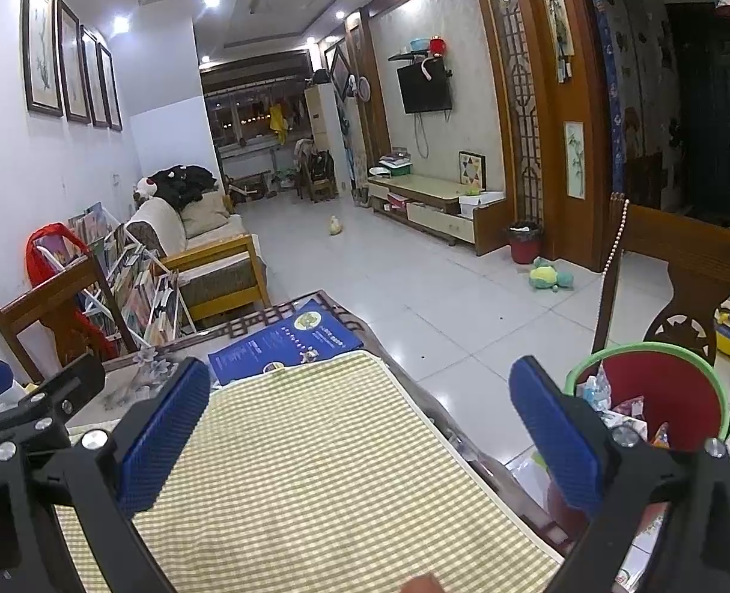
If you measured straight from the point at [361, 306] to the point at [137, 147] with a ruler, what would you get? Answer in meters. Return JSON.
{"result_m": 2.769}

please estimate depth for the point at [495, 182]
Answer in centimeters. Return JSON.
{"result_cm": 267.1}

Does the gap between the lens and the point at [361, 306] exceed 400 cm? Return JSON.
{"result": false}

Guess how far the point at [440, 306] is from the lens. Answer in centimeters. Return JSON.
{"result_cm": 212.0}

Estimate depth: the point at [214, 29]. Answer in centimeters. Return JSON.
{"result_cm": 287.1}

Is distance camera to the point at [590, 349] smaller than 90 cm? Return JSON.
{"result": false}

